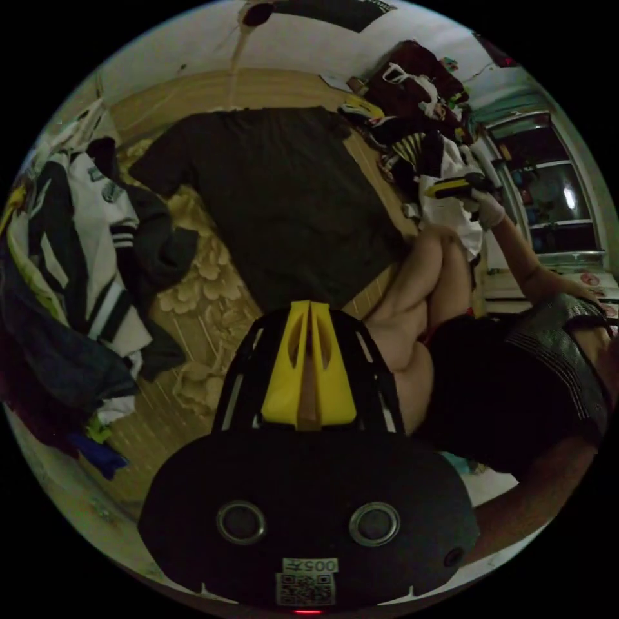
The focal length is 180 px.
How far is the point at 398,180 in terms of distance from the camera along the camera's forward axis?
2.437 feet

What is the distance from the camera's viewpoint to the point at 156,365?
383mm

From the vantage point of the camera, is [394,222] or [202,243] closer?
[202,243]

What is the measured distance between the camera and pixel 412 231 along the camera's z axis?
841 millimetres

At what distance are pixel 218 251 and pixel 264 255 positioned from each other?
140 millimetres

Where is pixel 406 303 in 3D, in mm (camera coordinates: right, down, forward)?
(379, -43, 667)

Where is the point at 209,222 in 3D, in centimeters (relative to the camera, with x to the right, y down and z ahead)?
(-31.0, -27.9, 46.0)

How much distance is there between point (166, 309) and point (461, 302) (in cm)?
106.5

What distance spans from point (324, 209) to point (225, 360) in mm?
608

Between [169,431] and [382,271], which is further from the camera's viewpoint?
[382,271]

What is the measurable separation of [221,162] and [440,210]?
1.000 metres

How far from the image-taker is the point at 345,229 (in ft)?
2.115

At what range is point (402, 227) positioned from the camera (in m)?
0.798

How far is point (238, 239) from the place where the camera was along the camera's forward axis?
493 mm

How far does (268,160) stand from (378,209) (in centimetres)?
50.1

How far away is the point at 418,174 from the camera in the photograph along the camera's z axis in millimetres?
664

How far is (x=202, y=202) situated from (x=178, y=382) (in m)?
0.553

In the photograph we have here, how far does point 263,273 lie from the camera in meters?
0.531

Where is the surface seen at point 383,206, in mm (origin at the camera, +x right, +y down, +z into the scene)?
(333, -499, 718)

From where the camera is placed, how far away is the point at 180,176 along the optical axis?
0.387 metres

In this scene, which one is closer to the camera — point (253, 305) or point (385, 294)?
point (253, 305)
